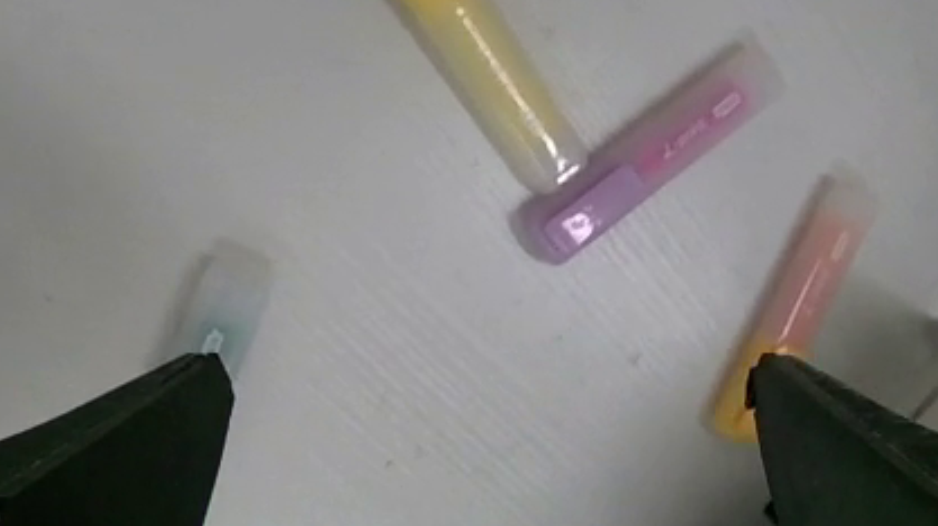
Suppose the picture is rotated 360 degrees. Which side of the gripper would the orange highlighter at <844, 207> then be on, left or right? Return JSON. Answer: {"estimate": "right"}
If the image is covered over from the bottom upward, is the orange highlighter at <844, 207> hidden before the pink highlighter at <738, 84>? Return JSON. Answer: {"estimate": "yes"}
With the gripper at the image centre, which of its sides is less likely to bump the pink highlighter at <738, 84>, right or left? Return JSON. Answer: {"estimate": "left"}
